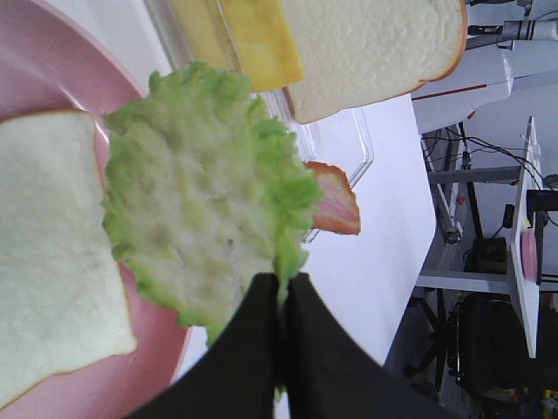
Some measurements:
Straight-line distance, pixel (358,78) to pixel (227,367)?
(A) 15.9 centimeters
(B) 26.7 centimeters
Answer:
B
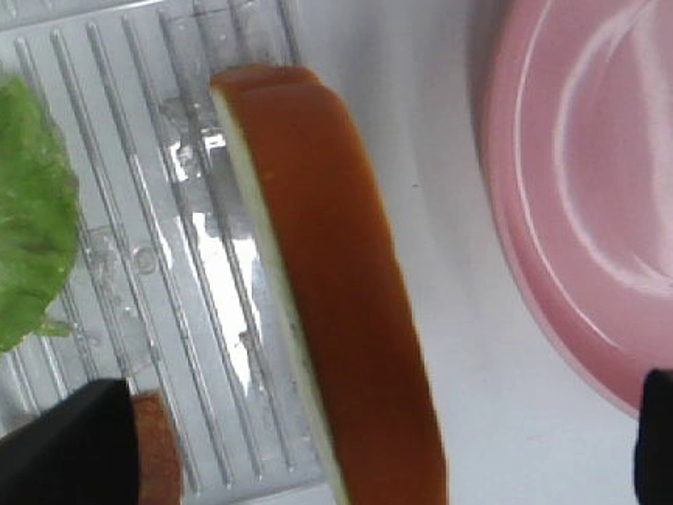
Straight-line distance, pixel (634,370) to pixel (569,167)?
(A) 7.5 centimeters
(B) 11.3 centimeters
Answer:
A
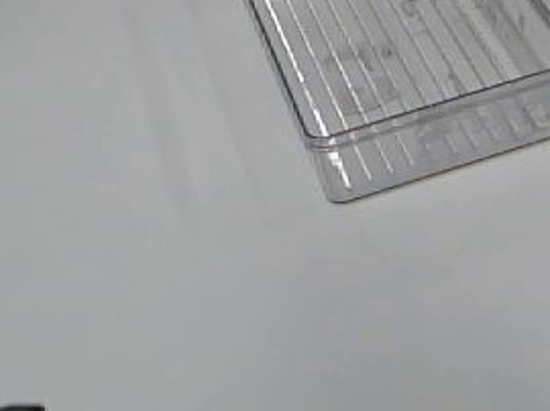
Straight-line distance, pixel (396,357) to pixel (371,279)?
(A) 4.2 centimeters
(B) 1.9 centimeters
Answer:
A
